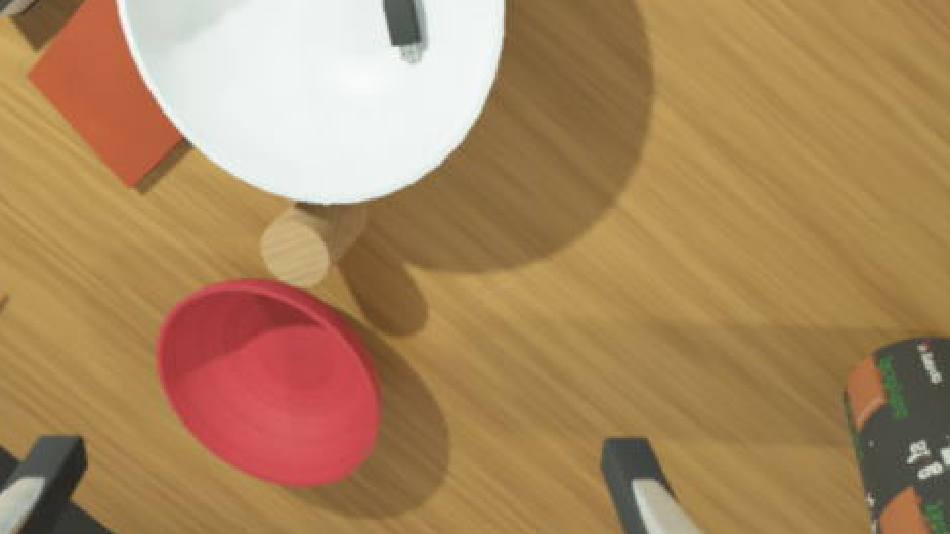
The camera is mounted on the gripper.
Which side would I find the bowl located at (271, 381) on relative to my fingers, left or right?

From what I can see, left.

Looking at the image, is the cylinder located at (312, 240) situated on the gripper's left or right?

Left, I think.

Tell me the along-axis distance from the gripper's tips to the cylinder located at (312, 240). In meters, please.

0.202 m in the pointing direction.

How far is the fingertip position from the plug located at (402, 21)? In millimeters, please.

Distance is 229 mm.

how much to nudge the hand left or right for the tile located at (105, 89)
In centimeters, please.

For the tile located at (105, 89): 13.9 cm left.

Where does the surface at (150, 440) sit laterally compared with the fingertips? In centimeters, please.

Should be 15.6 cm left.

